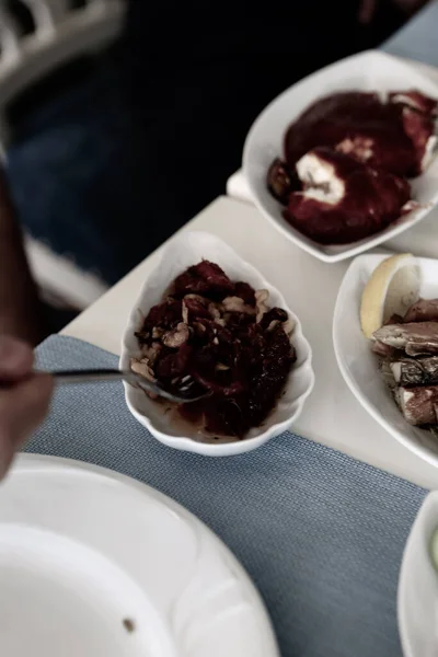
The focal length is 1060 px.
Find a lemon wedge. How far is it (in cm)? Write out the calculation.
Location: (389, 291)
Opposite edges: (364, 333), (412, 255)
Apparent span = √((412 − 364)² + (333 − 255)²) = 92 px
Physical span ≈ 6.4 cm
Depth = focal length × physical span ÷ apparent span = 1060 × 6.4 ÷ 92 = 73.7 cm
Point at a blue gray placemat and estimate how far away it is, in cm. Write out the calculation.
Location: (262, 514)
Opposite edges: (38, 362), (393, 596)
Apparent span = √((393 − 38)² + (596 − 362)²) = 425 px
Physical span ≈ 26.5 cm
Depth = focal length × physical span ÷ apparent span = 1060 × 26.5 ÷ 425 = 66.1 cm
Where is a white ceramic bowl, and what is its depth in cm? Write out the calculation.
Location: (153, 294)
Opposite edges: (180, 234), (241, 451)
Apparent span = √((241 − 180)² + (451 − 234)²) = 225 px
Physical span ≈ 14.8 cm
Depth = focal length × physical span ÷ apparent span = 1060 × 14.8 ÷ 225 = 69.7 cm
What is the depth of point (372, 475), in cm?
68.2
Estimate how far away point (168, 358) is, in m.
0.688
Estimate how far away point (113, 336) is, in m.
0.780
